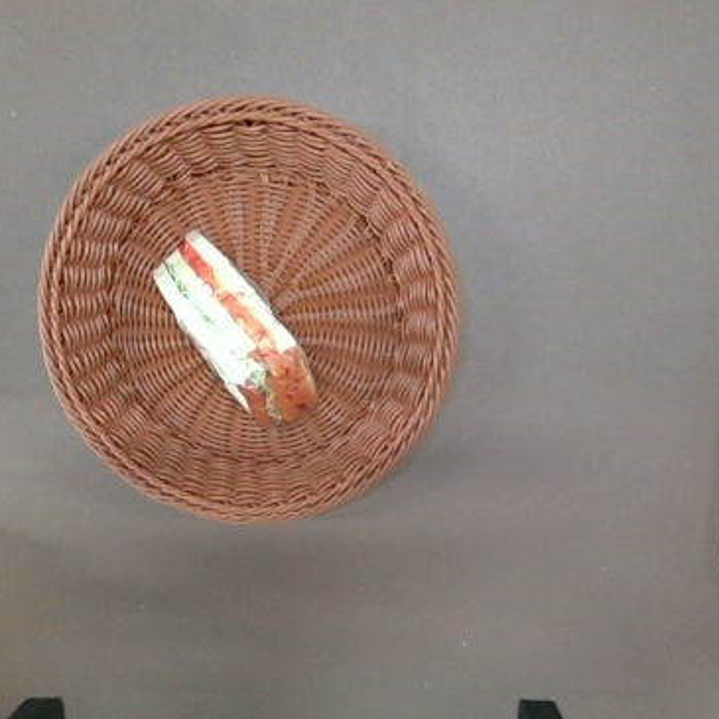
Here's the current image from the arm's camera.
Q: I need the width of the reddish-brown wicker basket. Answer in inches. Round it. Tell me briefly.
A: Something like 11 inches.
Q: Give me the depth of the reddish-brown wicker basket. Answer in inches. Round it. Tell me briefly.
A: Looks like 22 inches.
